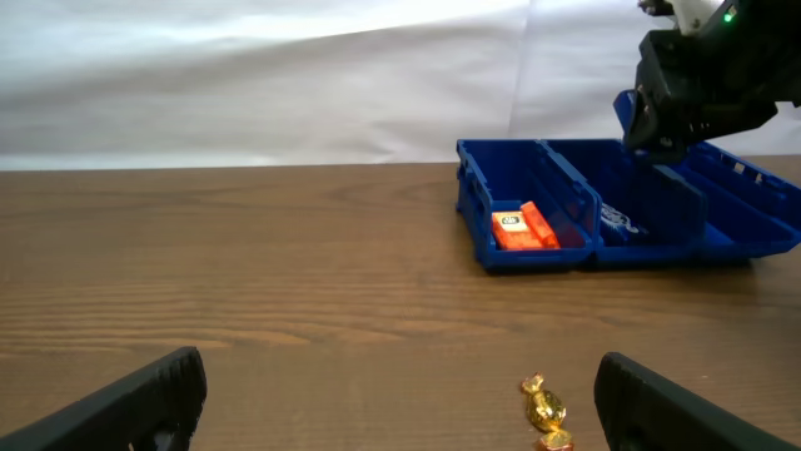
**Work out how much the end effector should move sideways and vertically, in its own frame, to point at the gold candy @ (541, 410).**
It's 8.9 centimetres to the right and 14.6 centimetres down.

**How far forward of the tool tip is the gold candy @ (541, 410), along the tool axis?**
Around 11.4 centimetres to go.

